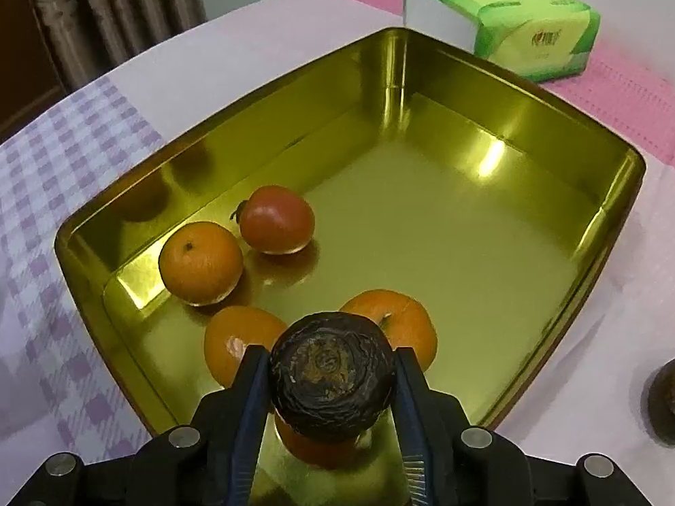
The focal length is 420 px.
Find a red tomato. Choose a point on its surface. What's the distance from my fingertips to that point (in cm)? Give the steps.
Where the fingertips would meet: pixel (330, 366), depth ~ 12.9 cm
Red tomato: pixel (276, 220), depth ~ 18.4 cm
Ahead = object depth - fingertip depth = 18.4 - 12.9 = 5.5 cm
Right of the fingertips ~ -2.3 cm
Down from the fingertips ~ -5.0 cm
Straight-line distance = sqrt(ahead**2 + right**2 + down**2) = sqrt(5.5**2 + (-2.3)**2 + (-5.0)**2) = 7.8 cm
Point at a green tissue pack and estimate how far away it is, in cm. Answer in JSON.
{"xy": [505, 16], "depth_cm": 22.6}
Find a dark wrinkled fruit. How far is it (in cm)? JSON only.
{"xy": [331, 379], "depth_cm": 10.6}
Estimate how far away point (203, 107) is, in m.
0.279
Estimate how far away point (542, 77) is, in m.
0.276
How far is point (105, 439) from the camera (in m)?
0.155
